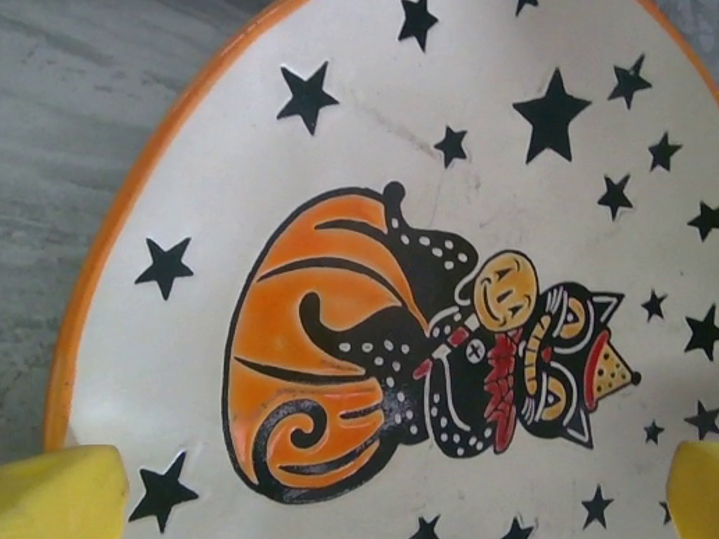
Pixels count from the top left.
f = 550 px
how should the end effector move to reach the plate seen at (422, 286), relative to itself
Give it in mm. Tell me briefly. I'd say 7 millimeters right, 7 millimeters up and 56 millimeters forward.
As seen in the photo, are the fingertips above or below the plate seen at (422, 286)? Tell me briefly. In the photo, the fingertips are below the plate seen at (422, 286).
